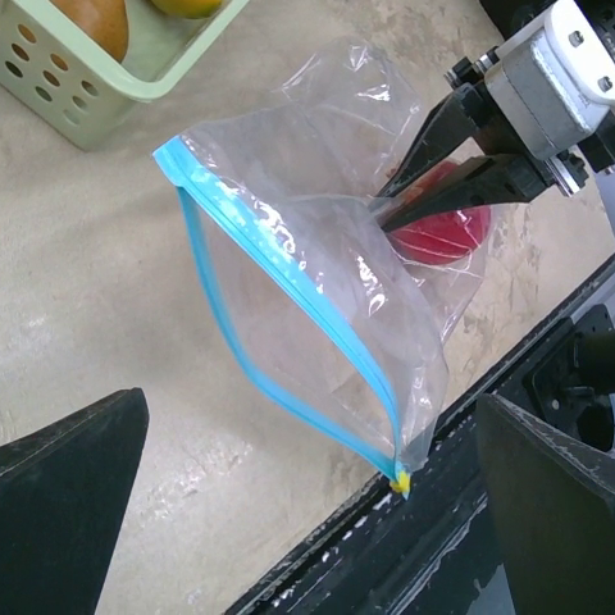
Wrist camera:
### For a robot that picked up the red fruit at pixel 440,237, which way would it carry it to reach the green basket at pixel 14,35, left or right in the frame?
left

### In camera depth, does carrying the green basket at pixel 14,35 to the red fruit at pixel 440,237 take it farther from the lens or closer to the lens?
farther

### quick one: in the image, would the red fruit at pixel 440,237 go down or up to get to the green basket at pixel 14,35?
up

